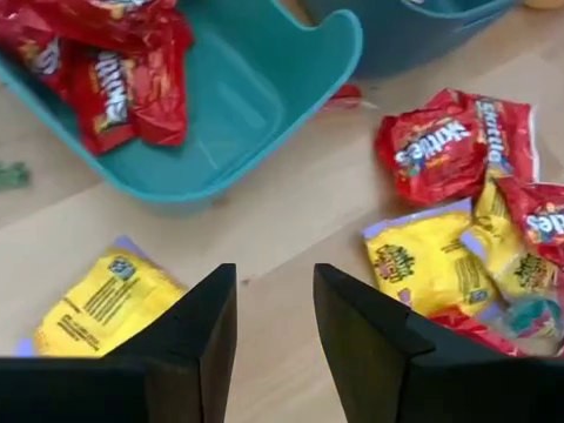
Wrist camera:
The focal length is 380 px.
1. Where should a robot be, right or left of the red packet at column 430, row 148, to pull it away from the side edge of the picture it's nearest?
left
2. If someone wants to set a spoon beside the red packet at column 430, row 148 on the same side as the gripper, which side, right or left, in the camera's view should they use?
left
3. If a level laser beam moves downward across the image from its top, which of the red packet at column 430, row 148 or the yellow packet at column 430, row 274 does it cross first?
the red packet
